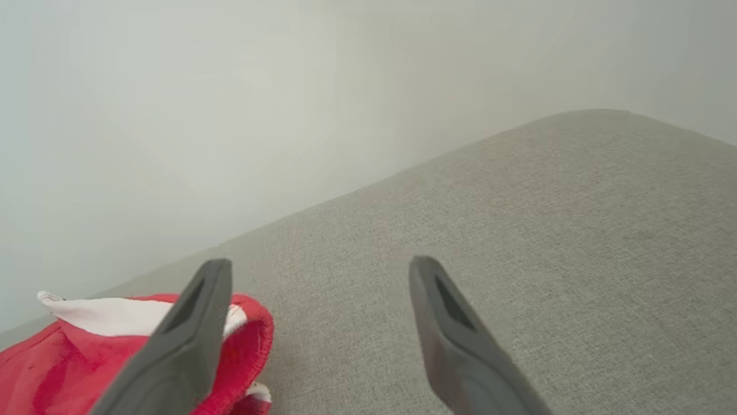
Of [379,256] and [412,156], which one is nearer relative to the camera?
[379,256]

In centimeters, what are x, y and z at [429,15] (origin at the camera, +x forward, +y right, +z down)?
(52.4, 6.9, -21.9)

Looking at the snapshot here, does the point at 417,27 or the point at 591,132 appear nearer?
the point at 591,132

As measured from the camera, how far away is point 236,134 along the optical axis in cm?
54.2

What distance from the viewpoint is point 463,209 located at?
33.8 centimetres

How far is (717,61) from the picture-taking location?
1.998ft

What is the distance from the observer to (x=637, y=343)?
20.6 centimetres

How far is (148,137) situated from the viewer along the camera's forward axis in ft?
1.72

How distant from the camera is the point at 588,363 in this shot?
0.671 ft

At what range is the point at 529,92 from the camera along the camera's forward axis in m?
0.58

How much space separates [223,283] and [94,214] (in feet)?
1.81

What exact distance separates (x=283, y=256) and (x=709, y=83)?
61.6 centimetres

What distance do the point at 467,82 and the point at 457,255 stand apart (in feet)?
1.10

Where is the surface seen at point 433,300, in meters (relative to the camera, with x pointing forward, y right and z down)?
(0.095, 0.013, 0.019)

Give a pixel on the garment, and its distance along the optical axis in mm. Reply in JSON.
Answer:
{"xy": [26, 409], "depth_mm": 223}

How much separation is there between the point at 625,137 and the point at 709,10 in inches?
13.63

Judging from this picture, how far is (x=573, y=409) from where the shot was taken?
189 mm

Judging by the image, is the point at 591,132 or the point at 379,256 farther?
the point at 591,132
